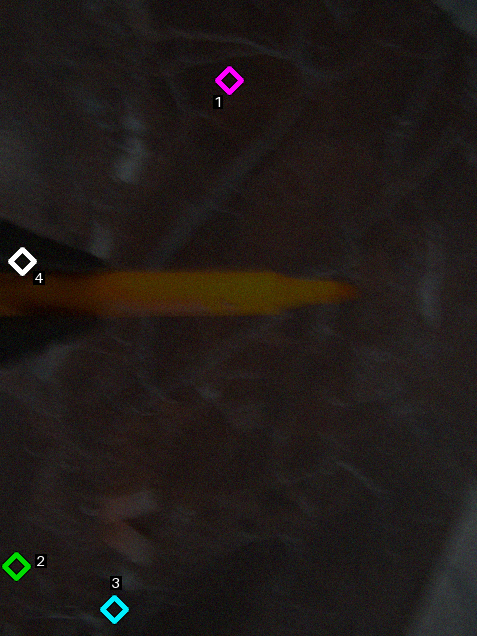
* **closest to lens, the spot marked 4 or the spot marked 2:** the spot marked 4
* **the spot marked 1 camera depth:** 0.18 m
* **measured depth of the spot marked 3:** 0.25 m
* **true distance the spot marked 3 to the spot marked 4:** 0.33 m
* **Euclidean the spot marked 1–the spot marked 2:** 0.39 m
